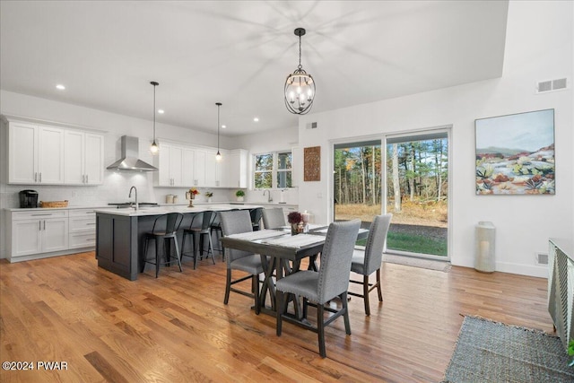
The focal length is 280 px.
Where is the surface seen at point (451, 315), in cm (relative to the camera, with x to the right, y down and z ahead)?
(162, 122, 279)

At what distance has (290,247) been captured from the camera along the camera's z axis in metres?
2.33

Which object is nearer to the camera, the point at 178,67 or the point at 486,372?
the point at 486,372

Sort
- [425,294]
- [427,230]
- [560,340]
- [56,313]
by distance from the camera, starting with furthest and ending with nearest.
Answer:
1. [427,230]
2. [425,294]
3. [56,313]
4. [560,340]

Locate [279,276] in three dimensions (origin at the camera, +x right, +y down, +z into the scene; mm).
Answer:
(-71, 790, 2629)

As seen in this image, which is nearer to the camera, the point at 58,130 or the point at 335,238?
the point at 335,238

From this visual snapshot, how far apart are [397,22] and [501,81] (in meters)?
2.50

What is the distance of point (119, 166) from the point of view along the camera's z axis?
581 cm

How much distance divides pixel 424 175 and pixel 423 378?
3.98 metres

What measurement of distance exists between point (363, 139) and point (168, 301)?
444cm

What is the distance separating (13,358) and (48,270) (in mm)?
2778

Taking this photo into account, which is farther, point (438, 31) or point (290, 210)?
point (290, 210)

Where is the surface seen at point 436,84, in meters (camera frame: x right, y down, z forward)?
(2.40, -1.71, 4.55)

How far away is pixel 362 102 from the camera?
5441 millimetres

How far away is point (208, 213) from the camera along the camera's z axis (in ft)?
16.0

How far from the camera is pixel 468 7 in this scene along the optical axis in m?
2.66

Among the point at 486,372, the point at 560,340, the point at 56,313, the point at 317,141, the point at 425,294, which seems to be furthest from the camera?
the point at 317,141

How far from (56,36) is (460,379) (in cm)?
492

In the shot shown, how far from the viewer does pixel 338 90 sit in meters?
4.79

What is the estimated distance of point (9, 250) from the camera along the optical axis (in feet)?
16.0

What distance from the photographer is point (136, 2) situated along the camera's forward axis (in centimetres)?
259

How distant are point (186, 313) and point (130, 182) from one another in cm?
473

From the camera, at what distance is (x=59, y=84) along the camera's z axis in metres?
4.62
